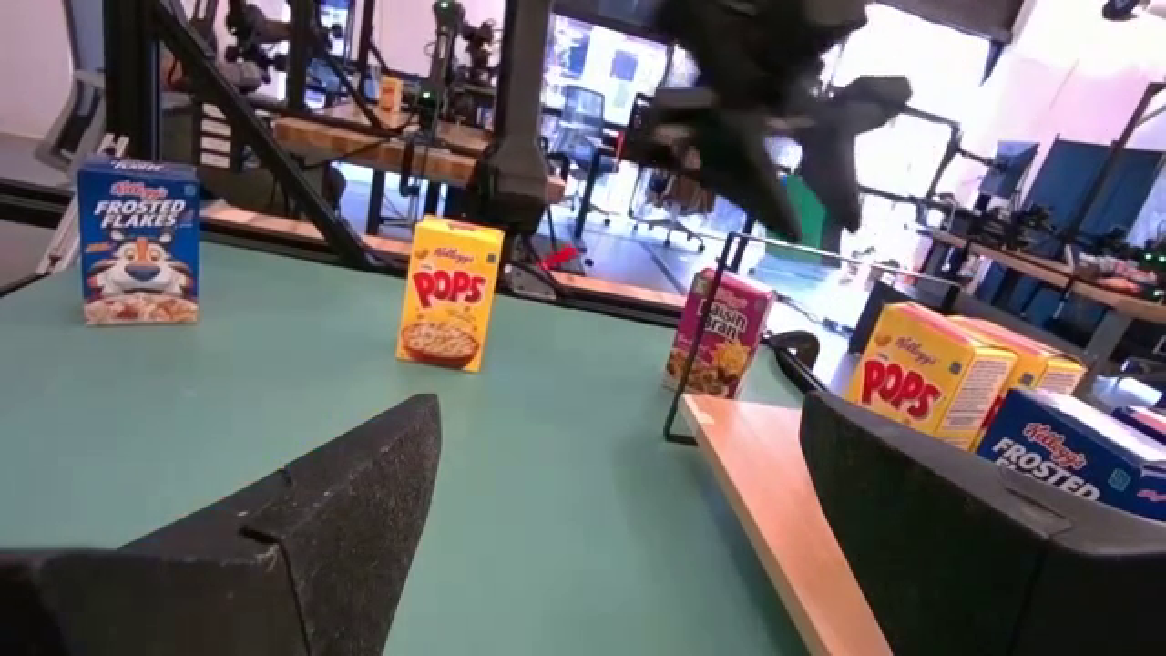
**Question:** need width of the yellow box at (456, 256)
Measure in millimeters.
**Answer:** around 81 mm

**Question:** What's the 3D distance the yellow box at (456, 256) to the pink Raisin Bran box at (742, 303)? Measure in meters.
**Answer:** around 0.28 m

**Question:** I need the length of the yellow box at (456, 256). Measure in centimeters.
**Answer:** around 14 cm

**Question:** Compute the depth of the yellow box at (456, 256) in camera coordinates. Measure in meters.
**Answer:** around 0.55 m

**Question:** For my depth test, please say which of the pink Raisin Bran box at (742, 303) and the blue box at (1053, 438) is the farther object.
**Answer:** the pink Raisin Bran box

